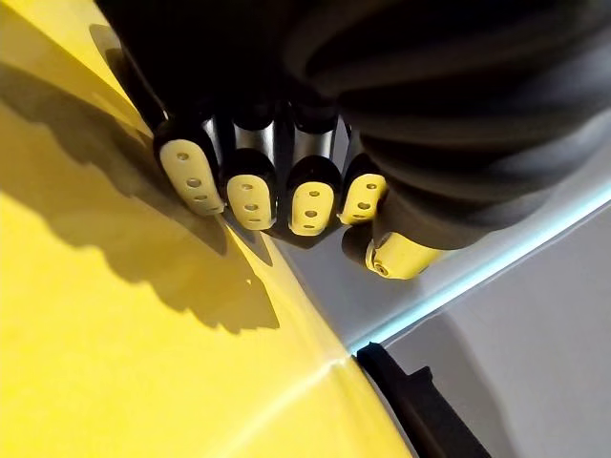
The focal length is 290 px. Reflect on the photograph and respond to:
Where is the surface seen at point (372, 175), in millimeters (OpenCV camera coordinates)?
(18, -19, 86)

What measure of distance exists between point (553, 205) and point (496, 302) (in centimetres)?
33.5

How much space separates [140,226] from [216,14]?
0.06m

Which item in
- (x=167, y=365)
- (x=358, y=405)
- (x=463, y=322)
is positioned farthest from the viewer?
(x=463, y=322)

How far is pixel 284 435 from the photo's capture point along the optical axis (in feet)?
0.26

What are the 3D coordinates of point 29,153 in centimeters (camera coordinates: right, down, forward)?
(-7.2, -2.2, 7.3)

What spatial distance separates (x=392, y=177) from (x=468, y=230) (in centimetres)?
2.2

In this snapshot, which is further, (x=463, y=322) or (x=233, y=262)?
(x=463, y=322)

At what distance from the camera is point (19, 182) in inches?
2.58

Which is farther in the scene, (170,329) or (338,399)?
(338,399)

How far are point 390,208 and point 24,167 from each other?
3.76 inches

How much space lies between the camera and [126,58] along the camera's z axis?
91 millimetres

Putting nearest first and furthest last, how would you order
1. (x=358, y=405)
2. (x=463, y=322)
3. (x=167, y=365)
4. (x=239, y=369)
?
(x=167, y=365)
(x=239, y=369)
(x=358, y=405)
(x=463, y=322)

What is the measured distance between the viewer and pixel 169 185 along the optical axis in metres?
0.10

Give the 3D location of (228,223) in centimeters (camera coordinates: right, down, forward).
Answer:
(-3.7, -0.7, 12.8)

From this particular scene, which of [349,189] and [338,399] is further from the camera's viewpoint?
[338,399]

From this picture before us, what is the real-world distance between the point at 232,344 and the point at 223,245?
0.04 m

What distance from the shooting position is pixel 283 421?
0.269 feet

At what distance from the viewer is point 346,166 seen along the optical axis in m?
0.10

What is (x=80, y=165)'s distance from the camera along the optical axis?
0.08m

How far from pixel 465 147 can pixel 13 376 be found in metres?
0.08

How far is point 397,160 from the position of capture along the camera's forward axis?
0.06m

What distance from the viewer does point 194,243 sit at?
9.9 cm
